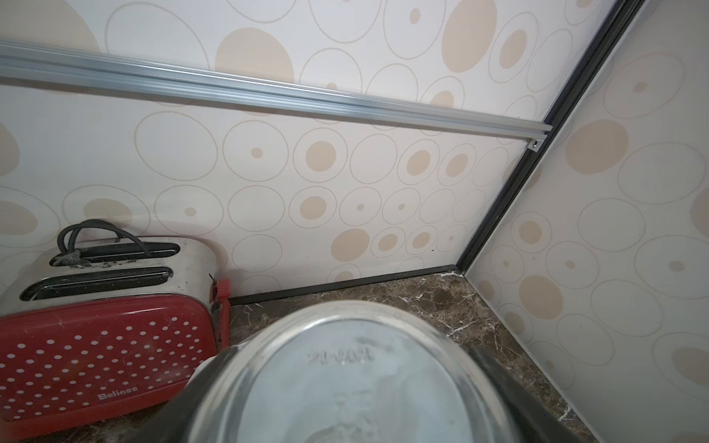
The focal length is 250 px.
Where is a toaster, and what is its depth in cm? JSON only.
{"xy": [112, 325], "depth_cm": 30.6}
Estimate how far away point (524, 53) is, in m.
0.476
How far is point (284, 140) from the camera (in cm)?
42.5
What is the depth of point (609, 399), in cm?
52.4
